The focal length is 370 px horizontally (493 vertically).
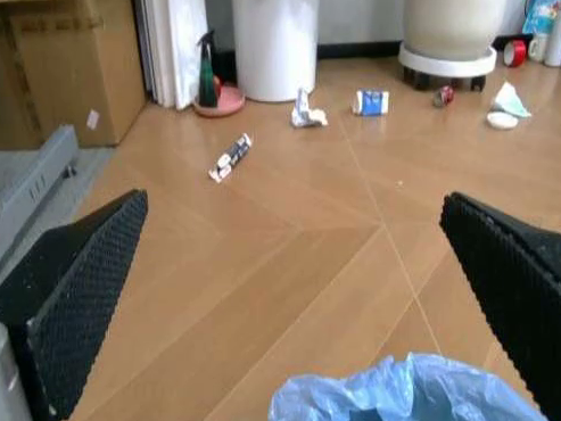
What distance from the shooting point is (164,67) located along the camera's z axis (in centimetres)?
138.8

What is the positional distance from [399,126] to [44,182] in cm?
110.1

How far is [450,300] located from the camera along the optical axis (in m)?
0.713

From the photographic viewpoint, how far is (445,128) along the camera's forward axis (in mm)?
1290

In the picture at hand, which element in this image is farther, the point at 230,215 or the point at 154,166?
the point at 154,166

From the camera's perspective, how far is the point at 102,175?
106.8cm

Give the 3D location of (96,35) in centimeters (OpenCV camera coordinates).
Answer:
(-55.2, -39.2, 106.5)

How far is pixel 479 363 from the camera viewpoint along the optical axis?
2.015 ft

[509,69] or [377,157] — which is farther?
[509,69]

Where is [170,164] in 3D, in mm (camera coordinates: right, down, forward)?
(-339, -106, 1113)

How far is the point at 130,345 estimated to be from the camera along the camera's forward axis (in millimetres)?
639

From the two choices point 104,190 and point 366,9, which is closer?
point 104,190

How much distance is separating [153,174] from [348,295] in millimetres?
644

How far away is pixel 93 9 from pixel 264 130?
0.597 meters

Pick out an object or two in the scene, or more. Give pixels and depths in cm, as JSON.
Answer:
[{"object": "bag", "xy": [427, 414], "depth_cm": 29.5}]

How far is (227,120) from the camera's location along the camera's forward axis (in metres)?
1.356

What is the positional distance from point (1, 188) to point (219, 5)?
109.4 centimetres

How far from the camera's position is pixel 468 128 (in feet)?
4.220
